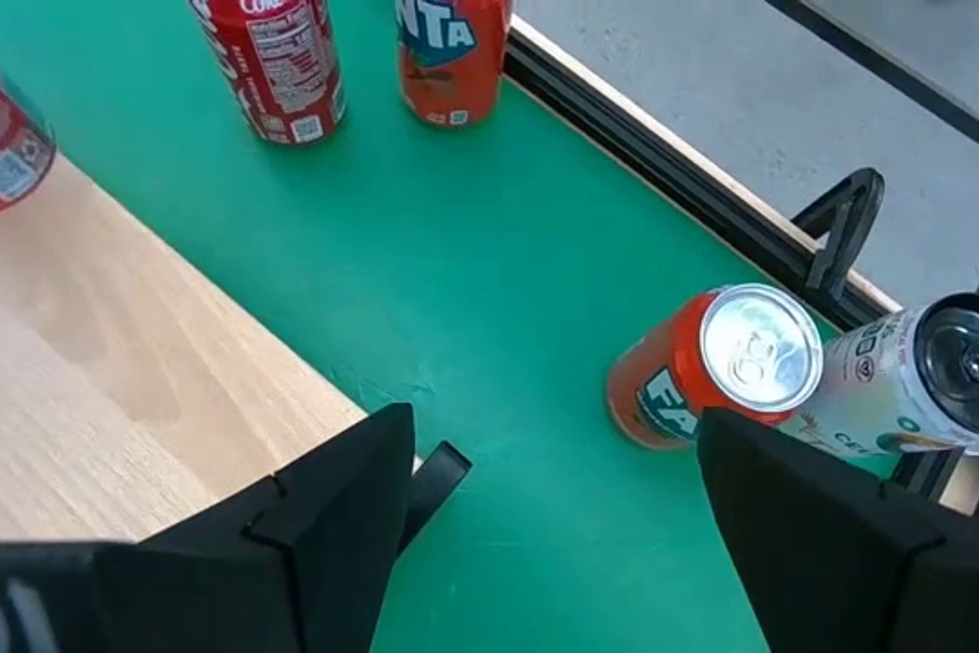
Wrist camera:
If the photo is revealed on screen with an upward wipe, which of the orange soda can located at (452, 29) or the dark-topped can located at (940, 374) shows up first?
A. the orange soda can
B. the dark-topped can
B. the dark-topped can
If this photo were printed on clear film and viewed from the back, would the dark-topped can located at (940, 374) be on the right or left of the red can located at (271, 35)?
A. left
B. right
A. left
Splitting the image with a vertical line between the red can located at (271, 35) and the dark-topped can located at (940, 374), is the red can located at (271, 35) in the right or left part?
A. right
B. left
B. left
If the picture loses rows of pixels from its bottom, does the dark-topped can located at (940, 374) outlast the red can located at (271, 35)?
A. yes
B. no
B. no
